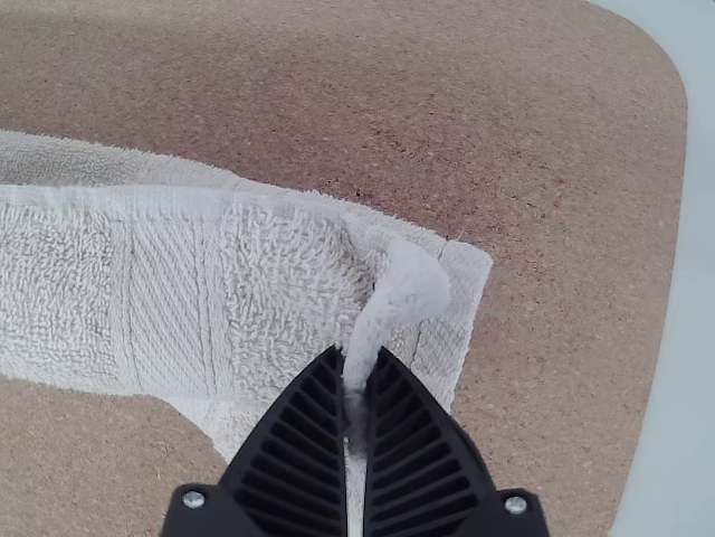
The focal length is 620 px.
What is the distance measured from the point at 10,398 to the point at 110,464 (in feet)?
0.172

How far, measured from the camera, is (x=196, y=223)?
0.181 metres

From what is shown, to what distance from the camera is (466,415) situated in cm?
21.0

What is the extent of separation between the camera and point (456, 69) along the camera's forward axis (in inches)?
9.31

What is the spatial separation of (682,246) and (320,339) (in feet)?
0.519

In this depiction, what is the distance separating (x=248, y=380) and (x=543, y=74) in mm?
171

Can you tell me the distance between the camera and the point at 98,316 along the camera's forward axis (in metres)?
0.184

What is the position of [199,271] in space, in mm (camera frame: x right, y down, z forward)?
(-50, -3, 181)

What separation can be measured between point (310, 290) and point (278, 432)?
0.214ft

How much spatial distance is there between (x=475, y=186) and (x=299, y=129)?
70mm

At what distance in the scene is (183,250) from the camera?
18.1cm

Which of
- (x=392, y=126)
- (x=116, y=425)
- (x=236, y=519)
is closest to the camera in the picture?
(x=236, y=519)

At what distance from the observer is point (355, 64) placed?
235mm

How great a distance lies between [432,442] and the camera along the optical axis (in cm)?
11.3

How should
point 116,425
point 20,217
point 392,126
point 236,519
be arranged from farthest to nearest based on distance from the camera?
point 392,126 > point 116,425 > point 20,217 > point 236,519

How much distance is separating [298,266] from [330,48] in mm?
108

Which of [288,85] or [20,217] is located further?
[288,85]

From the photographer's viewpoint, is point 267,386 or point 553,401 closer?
point 267,386

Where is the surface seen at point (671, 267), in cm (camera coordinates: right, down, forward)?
(12.6, -0.6, 22.5)

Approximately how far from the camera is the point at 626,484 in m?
0.207

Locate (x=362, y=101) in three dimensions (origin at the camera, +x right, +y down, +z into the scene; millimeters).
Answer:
(-1, -71, 232)

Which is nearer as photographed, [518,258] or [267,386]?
[267,386]

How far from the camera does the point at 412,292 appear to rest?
0.165 meters
